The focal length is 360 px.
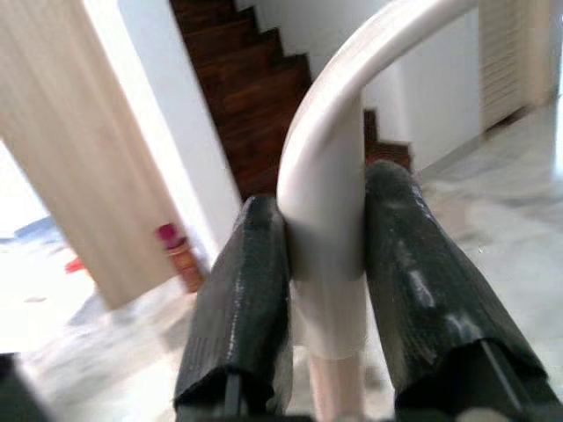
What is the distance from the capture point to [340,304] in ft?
0.303

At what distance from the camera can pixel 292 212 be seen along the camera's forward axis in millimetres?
82

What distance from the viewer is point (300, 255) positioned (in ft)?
0.290

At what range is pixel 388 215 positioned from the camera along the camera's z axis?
0.067 meters

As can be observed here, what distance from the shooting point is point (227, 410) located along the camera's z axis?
7.9cm

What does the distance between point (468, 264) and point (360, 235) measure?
23 millimetres

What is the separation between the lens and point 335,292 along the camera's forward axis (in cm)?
9.0

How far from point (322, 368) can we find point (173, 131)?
100.2cm

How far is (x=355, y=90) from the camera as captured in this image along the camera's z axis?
0.069 meters

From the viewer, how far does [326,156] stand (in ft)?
0.237

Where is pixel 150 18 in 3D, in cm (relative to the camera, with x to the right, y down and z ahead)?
(-35.1, -50.4, 96.2)

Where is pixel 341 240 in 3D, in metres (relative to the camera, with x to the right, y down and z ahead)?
(0.014, 0.008, 0.082)

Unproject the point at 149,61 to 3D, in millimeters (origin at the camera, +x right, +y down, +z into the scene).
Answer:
(-357, -391, 971)

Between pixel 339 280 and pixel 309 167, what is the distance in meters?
0.031

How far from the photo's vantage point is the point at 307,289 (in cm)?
9.4

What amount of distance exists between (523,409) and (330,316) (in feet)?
0.144

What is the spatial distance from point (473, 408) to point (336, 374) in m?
0.043
